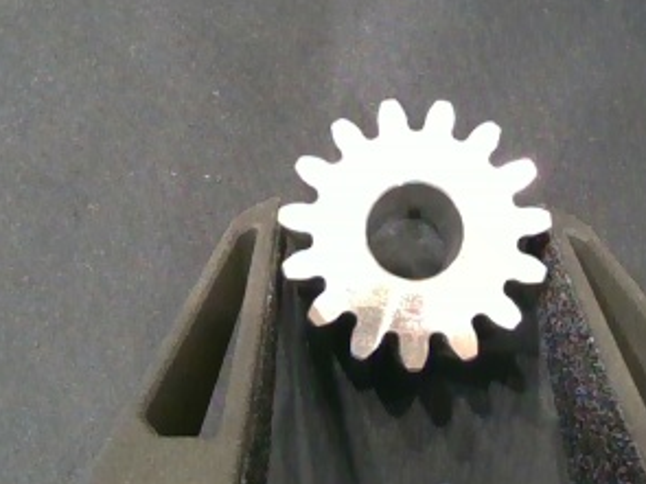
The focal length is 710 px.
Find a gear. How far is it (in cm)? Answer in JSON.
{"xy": [417, 176], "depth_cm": 11.2}
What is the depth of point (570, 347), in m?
0.102
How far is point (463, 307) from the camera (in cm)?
10.8
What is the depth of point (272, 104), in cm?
13.7
